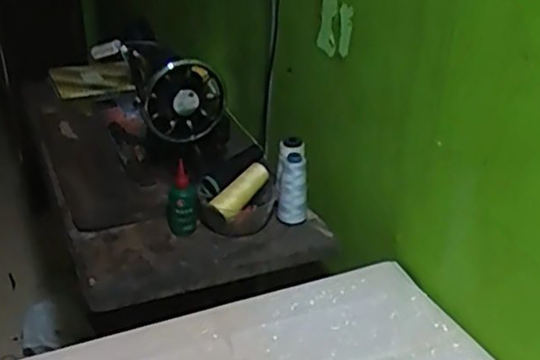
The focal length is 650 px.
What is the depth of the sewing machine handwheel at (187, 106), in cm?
105.1
